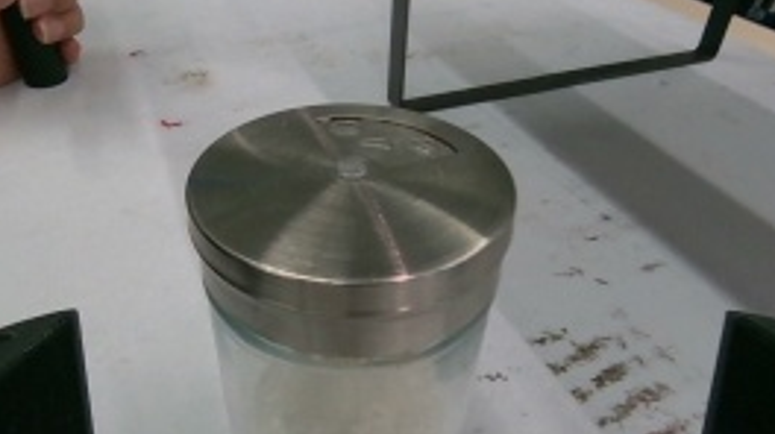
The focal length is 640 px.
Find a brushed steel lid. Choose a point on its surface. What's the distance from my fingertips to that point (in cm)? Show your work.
Where the fingertips would meet: pixel (387, 343), depth: about 11.2 cm
Brushed steel lid: pixel (353, 197), depth: about 9.1 cm
Ahead = object depth - fingertip depth = 9.1 - 11.2 = -2.1 cm
Right of the fingertips: about -0.6 cm
Down from the fingertips: about -2.2 cm
Distance = sqrt(ahead^2 + right^2 + down^2) = sqrt((-2.1)^2 + (-0.6)^2 + (-2.2)^2) = 3.1 cm
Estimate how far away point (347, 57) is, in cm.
38.0
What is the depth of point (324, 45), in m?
0.392
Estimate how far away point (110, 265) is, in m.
0.238
